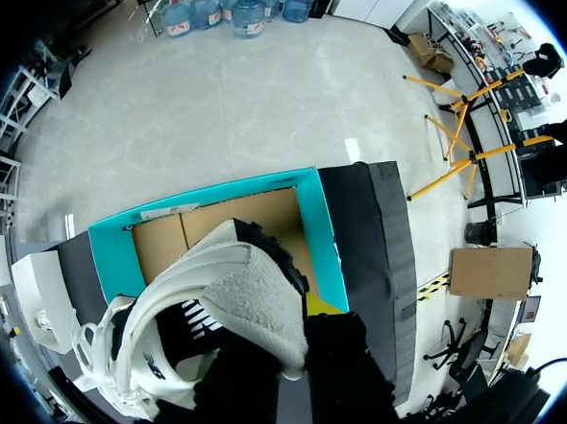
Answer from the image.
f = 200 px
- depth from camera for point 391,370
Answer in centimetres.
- Its depth is about 44.7 centimetres.
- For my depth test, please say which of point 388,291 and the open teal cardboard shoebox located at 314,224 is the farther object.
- Point 388,291 is farther.
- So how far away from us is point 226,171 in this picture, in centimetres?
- Roughly 117.5 centimetres from the viewpoint.
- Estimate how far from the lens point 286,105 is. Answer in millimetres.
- The depth is 1261 millimetres.
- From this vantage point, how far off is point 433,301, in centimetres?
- It's 134.1 centimetres away.
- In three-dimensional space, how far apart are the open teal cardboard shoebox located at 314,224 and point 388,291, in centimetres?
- The distance is about 31.1 centimetres.
